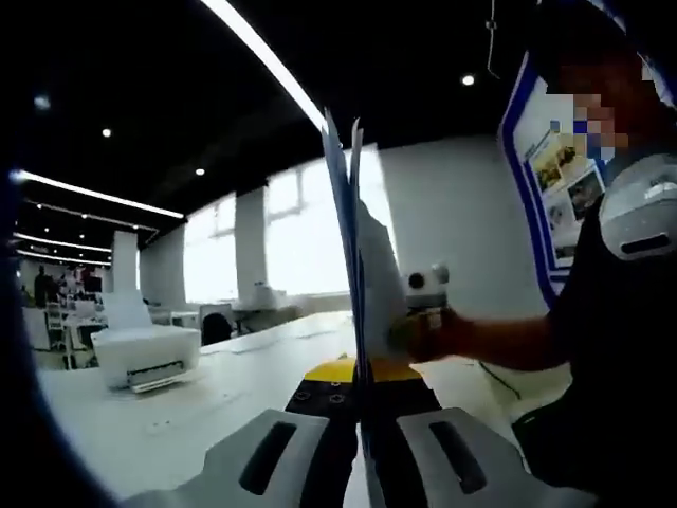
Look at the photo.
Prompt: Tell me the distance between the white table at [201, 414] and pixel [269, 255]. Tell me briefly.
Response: Straight line: 2.76 meters.

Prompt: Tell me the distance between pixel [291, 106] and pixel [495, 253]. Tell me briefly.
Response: Straight line: 2.78 meters.

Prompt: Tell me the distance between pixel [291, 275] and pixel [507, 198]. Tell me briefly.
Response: Straight line: 2.77 meters.

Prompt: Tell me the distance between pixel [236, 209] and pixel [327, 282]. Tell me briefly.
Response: Straight line: 1.96 meters.

